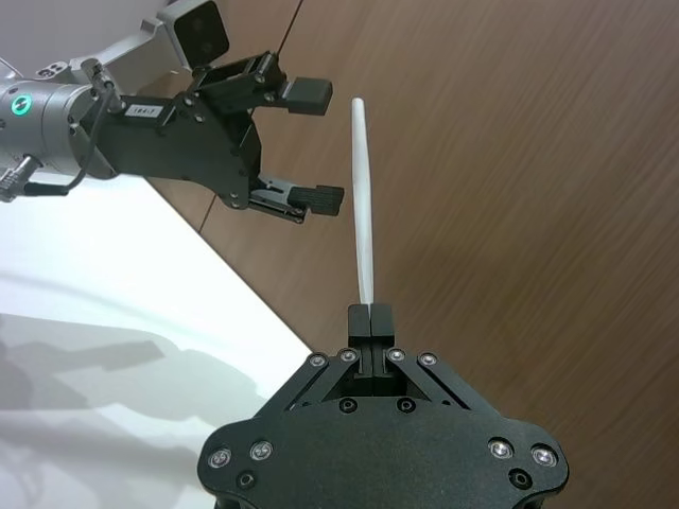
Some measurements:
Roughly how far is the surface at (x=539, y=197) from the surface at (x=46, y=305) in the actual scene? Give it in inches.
21.1 inches
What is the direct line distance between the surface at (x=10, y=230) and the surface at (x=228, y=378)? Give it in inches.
13.4 inches
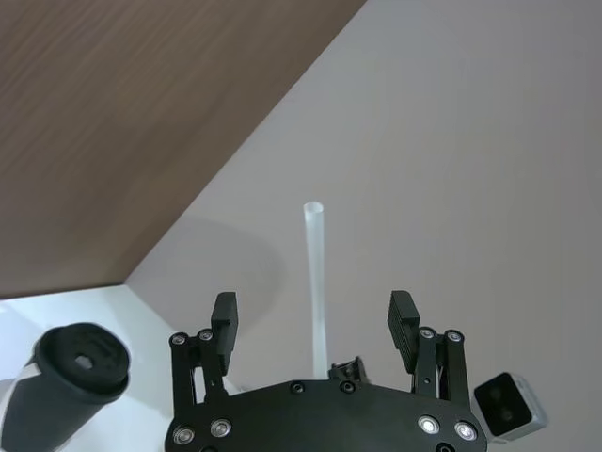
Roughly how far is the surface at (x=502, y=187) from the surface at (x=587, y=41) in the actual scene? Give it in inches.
12.1 inches
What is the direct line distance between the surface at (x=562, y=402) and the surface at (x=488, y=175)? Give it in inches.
17.6 inches
